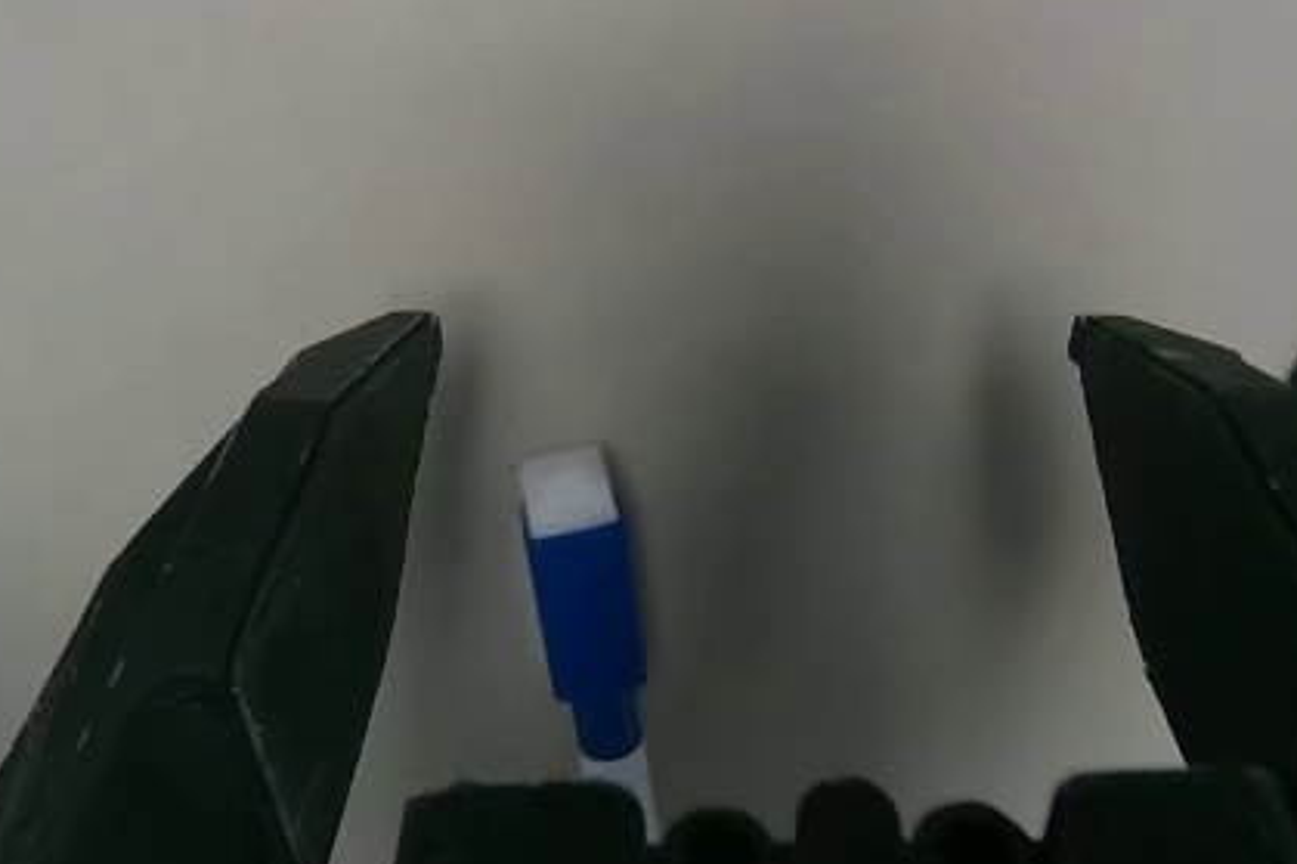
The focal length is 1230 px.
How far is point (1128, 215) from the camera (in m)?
0.174
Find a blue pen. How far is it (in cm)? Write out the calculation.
Pixel: (577, 608)
Edges: (546, 654), (641, 638)
Span in the image = sqrt((641 - 546)**2 + (654 - 638)**2) = 96 px
Real span ~ 1.3 cm
Distance from the camera = focal length * real span / span in the image = 1230 * 1.3 / 96 = 16.7 cm
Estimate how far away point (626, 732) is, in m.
0.167
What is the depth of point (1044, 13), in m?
0.165
